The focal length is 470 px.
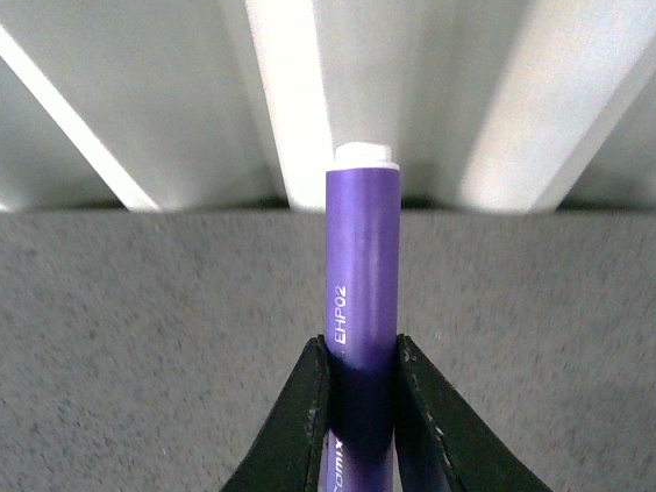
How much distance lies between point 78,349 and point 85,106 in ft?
0.559

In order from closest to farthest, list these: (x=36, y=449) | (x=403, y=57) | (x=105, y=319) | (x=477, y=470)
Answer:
(x=477, y=470) < (x=403, y=57) < (x=36, y=449) < (x=105, y=319)

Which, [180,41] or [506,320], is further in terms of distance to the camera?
[506,320]

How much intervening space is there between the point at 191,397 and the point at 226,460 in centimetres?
4.8

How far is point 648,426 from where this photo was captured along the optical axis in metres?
0.287

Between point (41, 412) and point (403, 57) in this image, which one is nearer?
point (403, 57)

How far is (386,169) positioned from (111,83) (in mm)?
240

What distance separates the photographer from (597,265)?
34.1cm

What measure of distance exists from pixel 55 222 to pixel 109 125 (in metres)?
0.141

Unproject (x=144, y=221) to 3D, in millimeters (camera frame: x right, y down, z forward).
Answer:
(-151, -20, 377)

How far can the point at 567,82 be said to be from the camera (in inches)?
9.60

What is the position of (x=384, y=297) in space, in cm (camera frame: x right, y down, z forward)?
(1.1, 1.0, 9.1)

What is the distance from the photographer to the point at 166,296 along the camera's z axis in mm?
343

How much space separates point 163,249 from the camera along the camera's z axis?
14.29 inches

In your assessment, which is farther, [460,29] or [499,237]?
[499,237]

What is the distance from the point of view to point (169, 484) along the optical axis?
27.9 centimetres

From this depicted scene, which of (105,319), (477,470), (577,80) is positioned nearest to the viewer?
(477,470)

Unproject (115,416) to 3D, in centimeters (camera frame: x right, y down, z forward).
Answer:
(-14.2, 11.4, 30.0)

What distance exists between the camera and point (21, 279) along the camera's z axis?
1.168 feet

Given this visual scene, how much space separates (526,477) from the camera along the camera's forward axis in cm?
6.3

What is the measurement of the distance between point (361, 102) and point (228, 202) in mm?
165

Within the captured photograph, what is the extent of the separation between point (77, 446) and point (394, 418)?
0.927 feet

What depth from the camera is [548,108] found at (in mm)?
263
